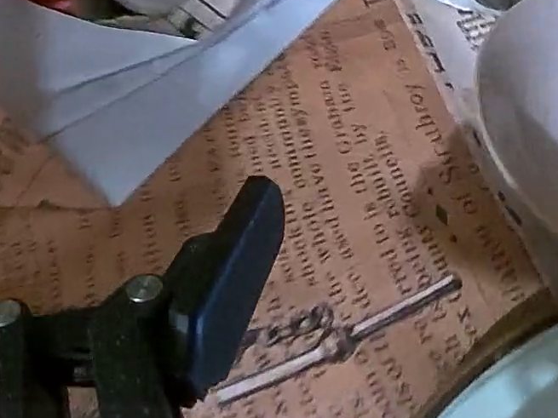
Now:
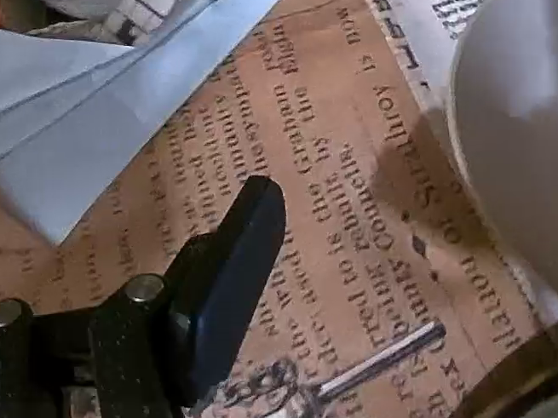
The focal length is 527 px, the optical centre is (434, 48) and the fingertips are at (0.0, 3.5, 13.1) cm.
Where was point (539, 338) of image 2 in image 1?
[541, 293]
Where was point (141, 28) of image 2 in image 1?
[204, 25]
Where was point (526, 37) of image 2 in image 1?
[536, 50]
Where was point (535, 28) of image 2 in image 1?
[544, 42]
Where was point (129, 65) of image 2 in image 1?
[190, 57]
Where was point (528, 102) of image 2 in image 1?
[539, 104]
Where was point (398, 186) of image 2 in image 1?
[425, 166]
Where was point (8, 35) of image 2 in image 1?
[78, 22]
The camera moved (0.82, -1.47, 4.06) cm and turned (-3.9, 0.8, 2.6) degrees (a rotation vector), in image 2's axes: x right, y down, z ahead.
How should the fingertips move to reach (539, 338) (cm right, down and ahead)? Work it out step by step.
Same point in image 1: (541, 293)
Lens distortion: too large to triangulate
Depth by eye ≈ 15.3 cm
Right of the camera ≈ 3.5 cm
Down from the camera ≈ 9.6 cm
From the fingertips = (right, down, depth) - fingertips = (3.5, 9.6, 15.3) - (0.0, 3.5, 13.1) = (3.5, 6.1, 2.2) cm
Would closing now pinch that exact spot? no
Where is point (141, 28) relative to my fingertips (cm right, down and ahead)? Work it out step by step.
Same point in image 1: (204, 25)
Lens distortion: too large to triangulate
Depth by eye ≈ 20.9 cm
Right of the camera ≈ -13.1 cm
Down from the camera ≈ -0.9 cm
From the fingertips = (right, down, depth) - fingertips = (-13.1, -0.9, 20.9) - (0.0, 3.5, 13.1) = (-13.1, -4.4, 7.8) cm
Would closing now pinch that exact spot? no
